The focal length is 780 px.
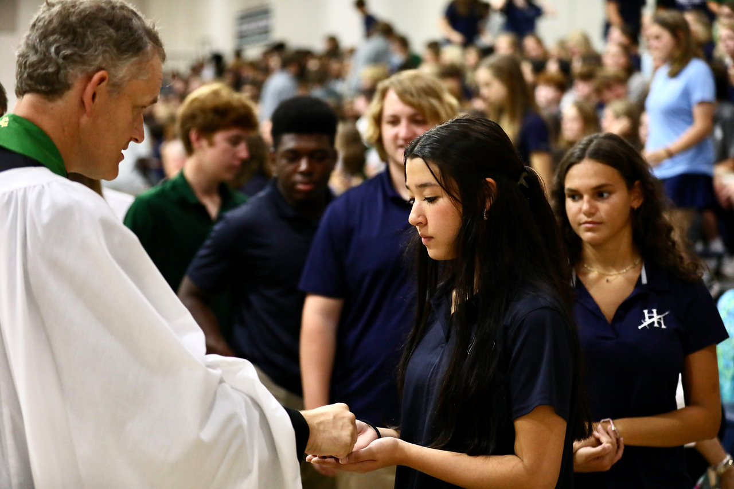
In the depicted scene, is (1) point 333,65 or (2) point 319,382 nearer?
(2) point 319,382

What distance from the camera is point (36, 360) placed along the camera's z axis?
153cm

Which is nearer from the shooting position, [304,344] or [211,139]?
[304,344]

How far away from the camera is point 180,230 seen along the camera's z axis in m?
3.55

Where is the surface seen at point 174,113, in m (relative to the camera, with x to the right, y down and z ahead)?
(-2.36, -1.60, 9.48)

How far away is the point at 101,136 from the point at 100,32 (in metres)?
0.22

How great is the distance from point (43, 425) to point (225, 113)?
238cm

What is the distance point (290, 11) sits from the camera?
62.4 ft

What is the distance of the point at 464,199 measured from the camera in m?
1.83

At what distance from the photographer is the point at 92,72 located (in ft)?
5.49

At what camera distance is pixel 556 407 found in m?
1.66

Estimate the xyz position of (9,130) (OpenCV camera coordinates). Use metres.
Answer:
(-0.77, -0.25, 1.67)

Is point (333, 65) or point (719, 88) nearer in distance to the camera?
point (719, 88)

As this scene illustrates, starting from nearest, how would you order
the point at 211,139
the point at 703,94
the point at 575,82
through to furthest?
the point at 211,139
the point at 703,94
the point at 575,82

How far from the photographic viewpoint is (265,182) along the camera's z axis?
16.8 feet

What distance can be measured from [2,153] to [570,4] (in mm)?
12321

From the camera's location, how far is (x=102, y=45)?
168 centimetres

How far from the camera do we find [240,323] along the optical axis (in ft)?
10.6

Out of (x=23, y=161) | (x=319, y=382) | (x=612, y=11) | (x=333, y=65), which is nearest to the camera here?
(x=23, y=161)

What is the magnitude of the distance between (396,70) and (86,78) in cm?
918

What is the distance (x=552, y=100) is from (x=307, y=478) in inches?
223

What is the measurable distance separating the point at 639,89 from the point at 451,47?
3.80 m

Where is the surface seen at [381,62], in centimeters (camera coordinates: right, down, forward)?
(22, -276, 1175)
